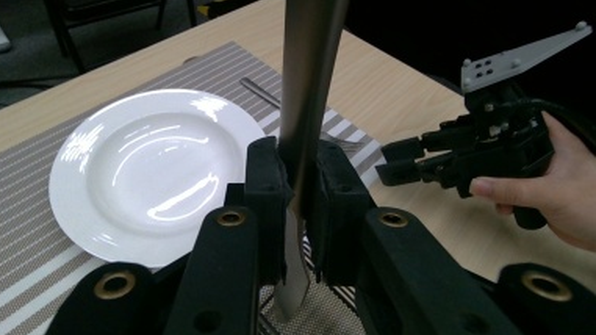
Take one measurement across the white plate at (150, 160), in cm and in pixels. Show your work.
Actual span ≈ 20.5 cm
Edge pixels: (86, 249), (206, 92)
Apparent span = √((206 - 86)² + (249 - 92)²) = 198 px
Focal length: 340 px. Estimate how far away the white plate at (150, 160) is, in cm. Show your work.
Distance from the camera = focal length × actual span / apparent span = 340 × 20.5 / 198 = 35.2 cm
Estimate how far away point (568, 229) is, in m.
0.267
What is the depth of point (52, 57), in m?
1.428
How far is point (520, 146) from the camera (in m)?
0.257
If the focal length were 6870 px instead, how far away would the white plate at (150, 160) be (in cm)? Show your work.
Distance from the camera = focal length × actual span / apparent span = 6870 × 20.5 / 198 = 711.3 cm
